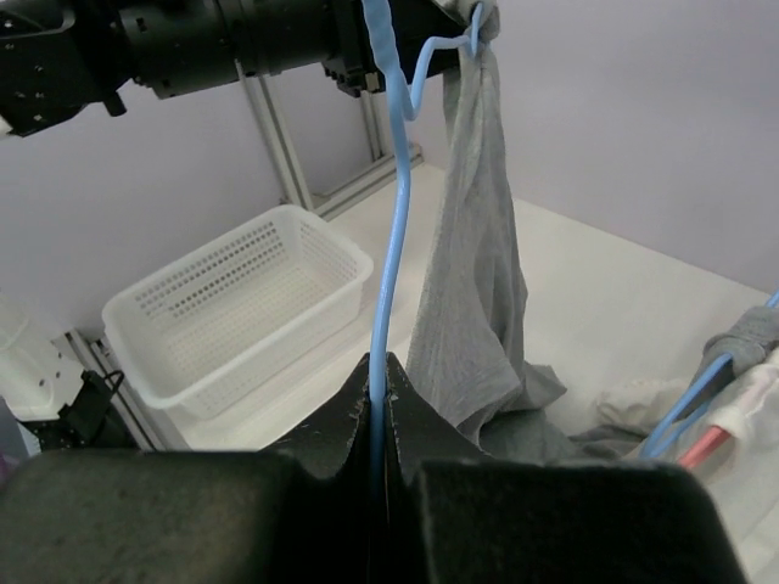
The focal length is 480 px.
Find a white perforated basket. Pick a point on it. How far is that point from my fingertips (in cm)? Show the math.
Where the fingertips would meet: at (377, 360), depth ≈ 14.9 cm
White perforated basket: at (212, 325), depth ≈ 78.8 cm
Forward = object depth - fingertip depth = 78.8 - 14.9 = 63.9 cm
Right of the fingertips ≈ -28.9 cm
Down from the fingertips ≈ 2.9 cm
Total distance = √(forward² + right² + down²) = √(63.9² + (-28.9)² + 2.9²) = 70.2 cm
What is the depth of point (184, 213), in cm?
87.1
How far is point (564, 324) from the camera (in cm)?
68.3
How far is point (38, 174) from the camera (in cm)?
69.1
